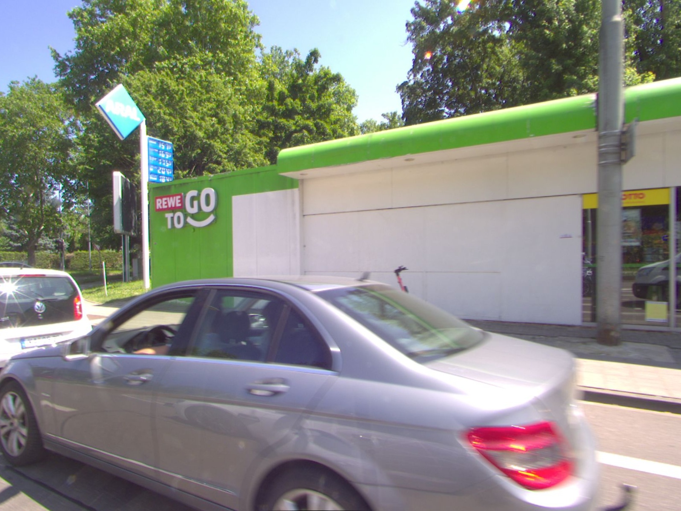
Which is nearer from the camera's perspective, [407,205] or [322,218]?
[407,205]

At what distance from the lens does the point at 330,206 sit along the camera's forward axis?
10.5m

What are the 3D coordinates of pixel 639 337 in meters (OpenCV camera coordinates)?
(5.02, 1.34, 7.37)

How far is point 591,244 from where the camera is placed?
8064 millimetres

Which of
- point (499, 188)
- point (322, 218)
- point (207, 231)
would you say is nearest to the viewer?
point (499, 188)

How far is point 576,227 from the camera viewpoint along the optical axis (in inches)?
321

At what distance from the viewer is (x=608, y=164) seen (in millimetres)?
6831

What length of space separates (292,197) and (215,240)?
2.94 m

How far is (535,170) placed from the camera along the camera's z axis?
8.46 metres

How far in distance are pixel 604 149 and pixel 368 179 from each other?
4.75 meters

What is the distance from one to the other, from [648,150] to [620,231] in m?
1.95

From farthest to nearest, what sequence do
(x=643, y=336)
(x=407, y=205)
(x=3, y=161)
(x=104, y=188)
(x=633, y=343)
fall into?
(x=3, y=161)
(x=104, y=188)
(x=407, y=205)
(x=643, y=336)
(x=633, y=343)

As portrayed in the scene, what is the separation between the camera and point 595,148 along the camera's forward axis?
802cm

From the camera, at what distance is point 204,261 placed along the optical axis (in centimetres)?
1234

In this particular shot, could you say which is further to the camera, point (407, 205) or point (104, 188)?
point (104, 188)

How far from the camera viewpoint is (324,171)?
10.2 metres

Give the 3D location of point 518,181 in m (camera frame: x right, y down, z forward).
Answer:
(3.52, -1.41, 8.59)

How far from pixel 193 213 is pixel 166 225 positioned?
4.27 feet

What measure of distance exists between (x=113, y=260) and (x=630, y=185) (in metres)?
69.7

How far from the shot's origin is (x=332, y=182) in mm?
10544

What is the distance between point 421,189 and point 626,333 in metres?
4.58

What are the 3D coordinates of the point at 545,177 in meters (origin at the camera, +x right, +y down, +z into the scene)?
(3.94, -1.44, 8.38)
